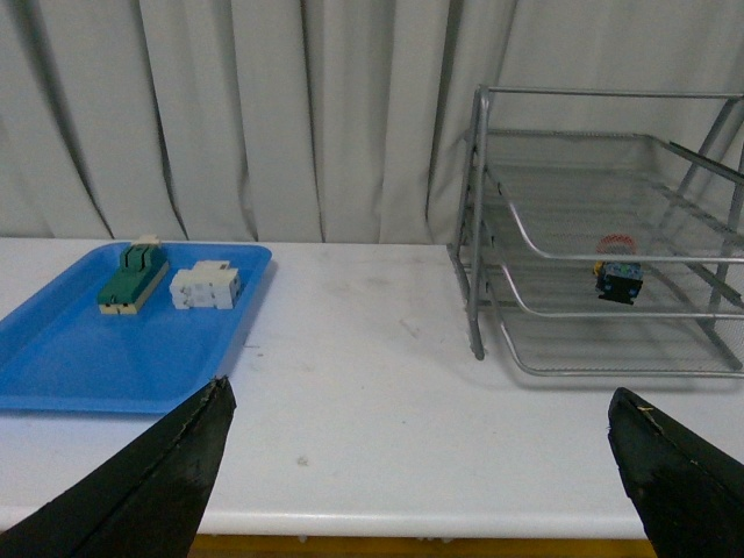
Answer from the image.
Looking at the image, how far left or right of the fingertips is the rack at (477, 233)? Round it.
10 centimeters to the right
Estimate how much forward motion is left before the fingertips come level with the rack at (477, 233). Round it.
38 centimeters
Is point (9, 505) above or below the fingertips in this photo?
below
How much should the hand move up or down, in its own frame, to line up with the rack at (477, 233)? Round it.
13 centimeters down
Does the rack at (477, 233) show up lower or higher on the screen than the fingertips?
higher
